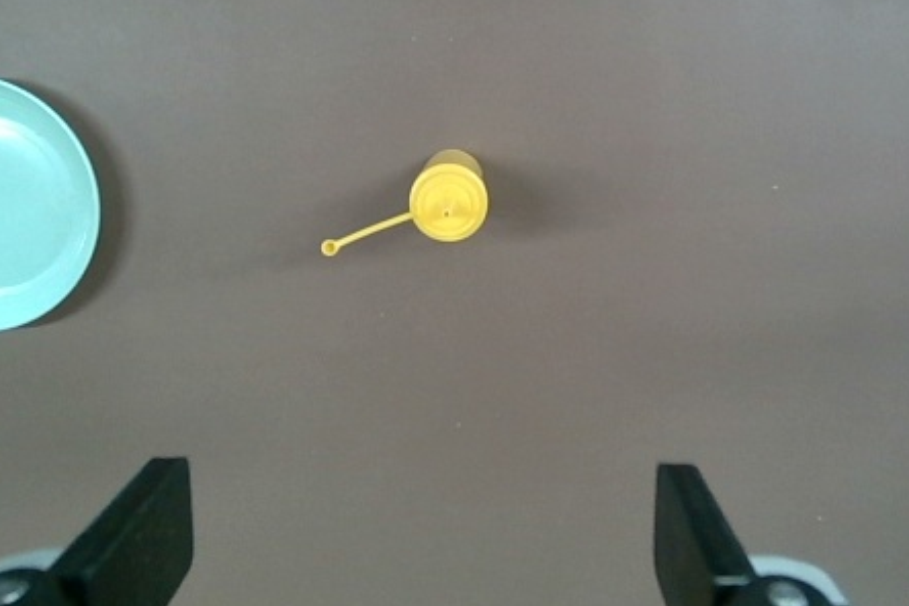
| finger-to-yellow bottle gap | 31 centimeters |
